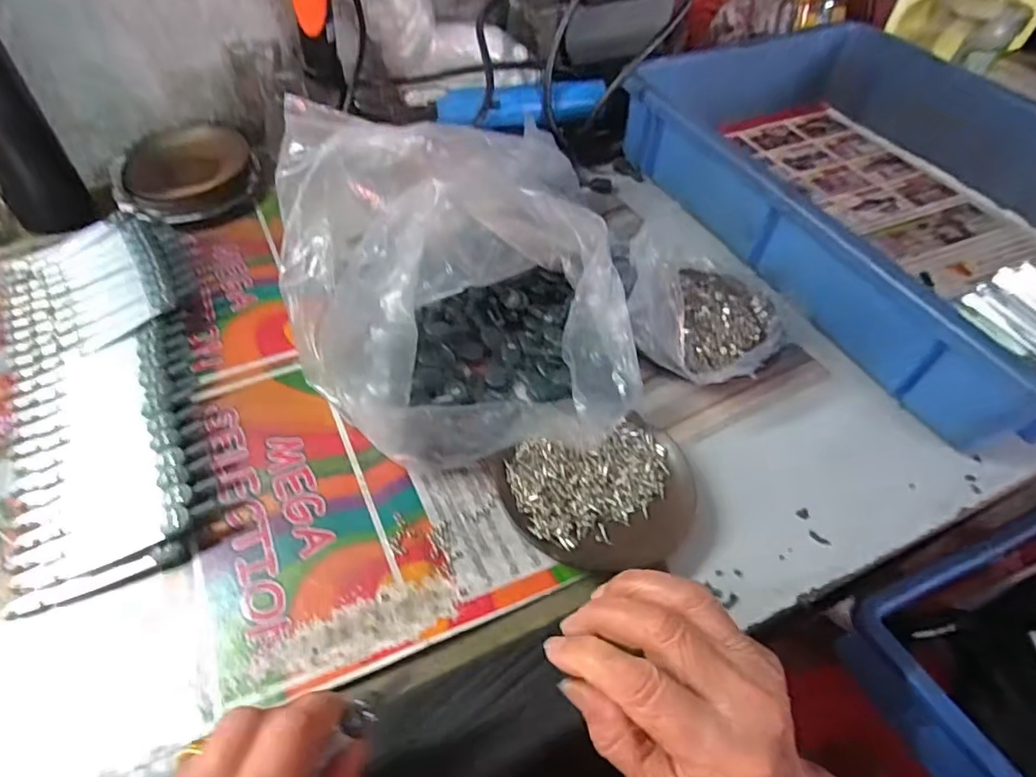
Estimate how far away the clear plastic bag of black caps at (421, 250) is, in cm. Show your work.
Opposite edges: (459, 126), (459, 468)
Physical span: about 24.5 cm
Span in pixels = 468 - 126 = 342 px
Focal length: about 560 px
Depth = focal length * physical span / span in pixels = 560 * 24.5 / 342 = 40.1 cm
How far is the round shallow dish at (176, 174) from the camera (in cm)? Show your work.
Opposite edges: (111, 174), (260, 174)
Physical span: about 14.2 cm
Span in pixels = 260 - 111 = 149 px
Depth = focal length * physical span / span in pixels = 560 * 14.2 / 149 = 53.4 cm
